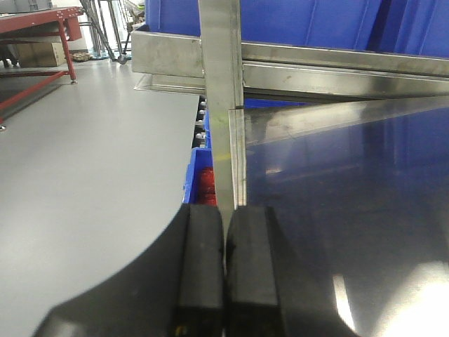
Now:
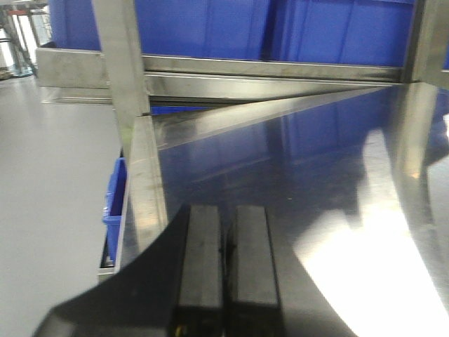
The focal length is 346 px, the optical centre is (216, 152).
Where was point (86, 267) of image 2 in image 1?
hidden
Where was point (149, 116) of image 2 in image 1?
[242, 110]
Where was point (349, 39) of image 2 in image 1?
out of view
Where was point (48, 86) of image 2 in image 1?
[142, 71]
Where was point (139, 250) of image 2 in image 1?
hidden
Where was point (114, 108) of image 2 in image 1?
[206, 99]
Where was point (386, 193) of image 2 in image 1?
out of view
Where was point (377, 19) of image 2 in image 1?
out of view
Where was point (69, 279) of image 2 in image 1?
hidden
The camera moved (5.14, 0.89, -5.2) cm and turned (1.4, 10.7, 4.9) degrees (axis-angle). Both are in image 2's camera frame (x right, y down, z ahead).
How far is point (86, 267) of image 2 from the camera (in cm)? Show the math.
In image 1: hidden, so can't triangulate
Depth ≈ 135.0 cm
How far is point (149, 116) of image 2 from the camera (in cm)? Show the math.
In image 1: (242, 110)
Lens distortion: small
Without the rotation = (242, 110) rotated by (-1.4, -10.7, -4.9) degrees = (174, 119)
Shift in x = 174 − 149 = 25 px
Pixels from centre = 174 − 216 = -42 px
Depth = (focal length × move right − pixels from centre × move ahead) ÷ shift = (346 × 5.14 − (-42) × (-5.2)) ÷ 25 = (1778.44 − 218.4) ÷ 25 = 1560.04 ÷ 25 = 62.4 cm
